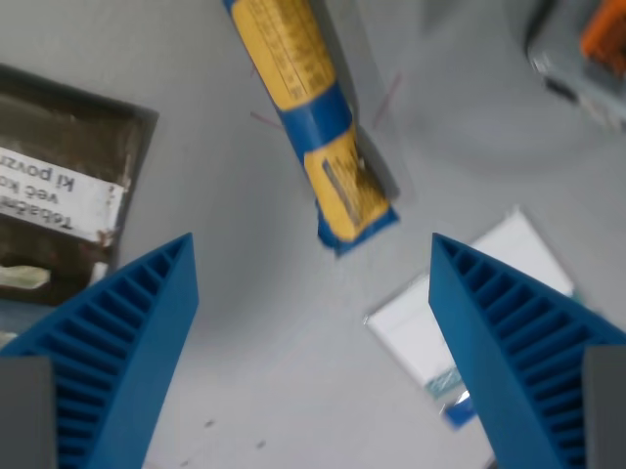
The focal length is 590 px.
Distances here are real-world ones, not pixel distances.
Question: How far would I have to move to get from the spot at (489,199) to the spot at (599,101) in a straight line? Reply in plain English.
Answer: roughly 7 cm

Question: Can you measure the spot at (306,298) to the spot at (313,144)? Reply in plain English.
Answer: Best guess: 10 cm.

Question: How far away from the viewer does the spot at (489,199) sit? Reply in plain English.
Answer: Close to 32 cm.

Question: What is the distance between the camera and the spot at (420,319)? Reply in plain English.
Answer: Maybe 34 cm.

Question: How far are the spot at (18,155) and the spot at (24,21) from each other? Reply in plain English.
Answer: ~6 cm

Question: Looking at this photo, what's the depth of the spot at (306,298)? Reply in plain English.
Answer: 34 cm from the camera.

